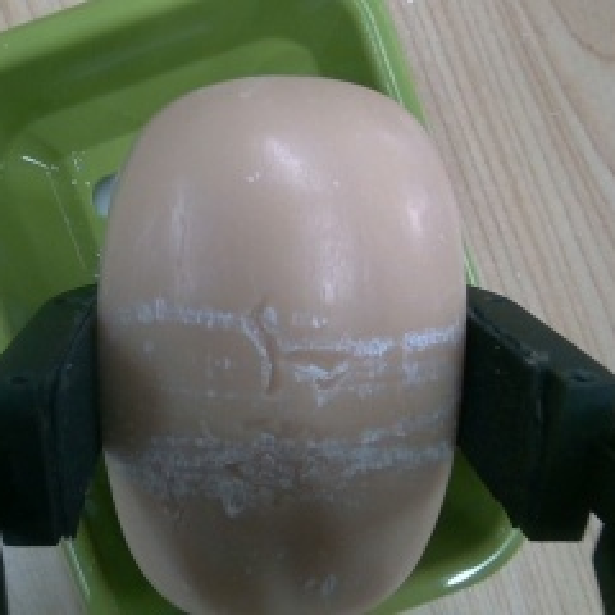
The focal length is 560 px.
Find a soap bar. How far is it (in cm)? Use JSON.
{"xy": [283, 308], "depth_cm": 7.1}
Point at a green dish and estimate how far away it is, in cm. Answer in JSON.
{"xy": [42, 101], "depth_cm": 11.2}
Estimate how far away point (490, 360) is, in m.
0.080
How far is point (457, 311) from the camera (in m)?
0.082
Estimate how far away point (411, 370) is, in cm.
7.7
